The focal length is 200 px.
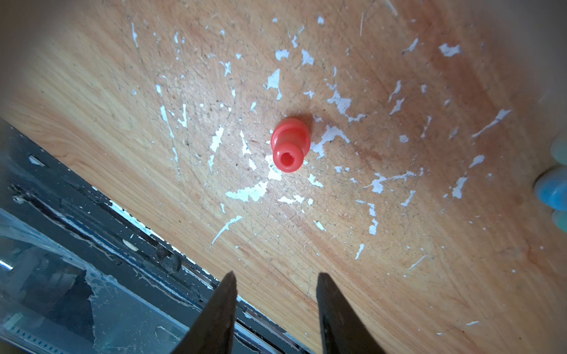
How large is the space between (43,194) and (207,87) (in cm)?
21.9

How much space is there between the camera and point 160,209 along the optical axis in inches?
7.55

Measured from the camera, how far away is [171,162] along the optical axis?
167 millimetres

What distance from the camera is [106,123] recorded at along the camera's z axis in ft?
0.522

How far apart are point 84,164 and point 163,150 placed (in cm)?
8.4

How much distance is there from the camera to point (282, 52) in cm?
12.2

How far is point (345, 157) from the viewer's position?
0.145 m

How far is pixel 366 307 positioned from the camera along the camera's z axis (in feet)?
0.705

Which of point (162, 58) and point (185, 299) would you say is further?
point (185, 299)

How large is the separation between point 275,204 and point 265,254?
5.9 cm

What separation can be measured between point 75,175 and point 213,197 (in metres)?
0.137

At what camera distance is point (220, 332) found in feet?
0.235

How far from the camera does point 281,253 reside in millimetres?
196

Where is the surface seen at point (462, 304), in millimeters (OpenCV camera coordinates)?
(180, 120, 194)

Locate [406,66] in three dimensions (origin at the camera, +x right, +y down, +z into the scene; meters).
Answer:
(0.076, -0.058, 0.116)

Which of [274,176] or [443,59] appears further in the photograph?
[274,176]

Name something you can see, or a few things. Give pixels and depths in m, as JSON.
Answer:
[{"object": "scuffed tabletop", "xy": [430, 245], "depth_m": 0.169}, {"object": "red stamp", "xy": [289, 144], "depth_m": 0.109}]

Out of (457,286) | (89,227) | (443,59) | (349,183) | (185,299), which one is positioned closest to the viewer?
(443,59)
